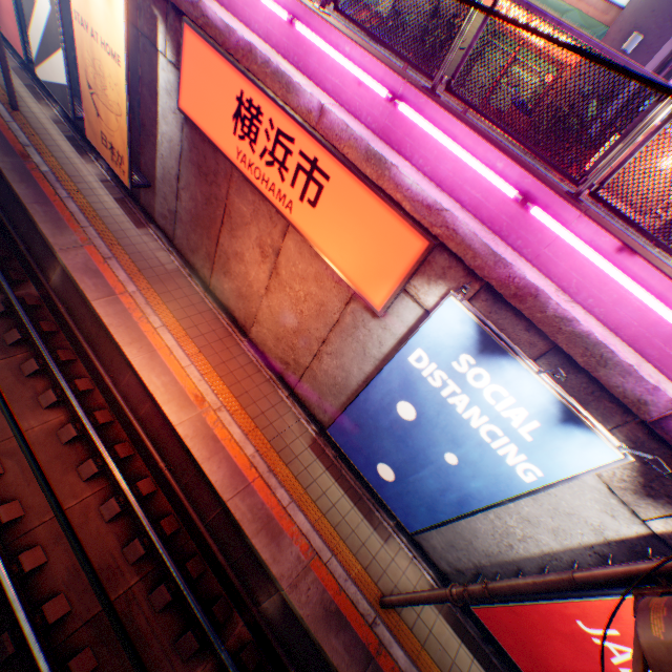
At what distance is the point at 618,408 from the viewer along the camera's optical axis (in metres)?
4.15

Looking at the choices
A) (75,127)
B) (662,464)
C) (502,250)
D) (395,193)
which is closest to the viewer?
(662,464)

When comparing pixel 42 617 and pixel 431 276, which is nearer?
pixel 431 276

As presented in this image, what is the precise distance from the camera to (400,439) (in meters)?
5.95

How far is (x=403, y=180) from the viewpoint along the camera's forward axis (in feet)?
15.5

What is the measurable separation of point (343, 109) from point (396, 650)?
390 inches

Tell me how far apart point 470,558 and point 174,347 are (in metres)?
8.27

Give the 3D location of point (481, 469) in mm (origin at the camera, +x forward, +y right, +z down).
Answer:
(5047, 2184, 2011)

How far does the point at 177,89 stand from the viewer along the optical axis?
767 cm

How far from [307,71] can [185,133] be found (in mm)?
3925

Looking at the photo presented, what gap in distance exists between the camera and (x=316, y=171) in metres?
5.74

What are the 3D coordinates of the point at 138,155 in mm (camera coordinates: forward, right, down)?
(9992, -5886, -5355)

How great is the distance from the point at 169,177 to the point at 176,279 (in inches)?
110

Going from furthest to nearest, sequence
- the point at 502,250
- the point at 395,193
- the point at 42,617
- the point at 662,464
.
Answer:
the point at 42,617 > the point at 395,193 > the point at 502,250 > the point at 662,464

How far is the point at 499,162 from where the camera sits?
436 cm

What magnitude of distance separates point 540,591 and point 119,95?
12506 millimetres

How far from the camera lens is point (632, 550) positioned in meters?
4.69

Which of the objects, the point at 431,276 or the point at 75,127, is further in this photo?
the point at 75,127

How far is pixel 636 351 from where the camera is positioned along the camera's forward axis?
162 inches

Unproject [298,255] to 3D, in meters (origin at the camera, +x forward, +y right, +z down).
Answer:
(6.98, -0.77, -1.67)

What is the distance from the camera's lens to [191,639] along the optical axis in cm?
631

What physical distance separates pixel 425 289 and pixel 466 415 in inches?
78.4

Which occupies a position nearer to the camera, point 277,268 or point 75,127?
point 277,268
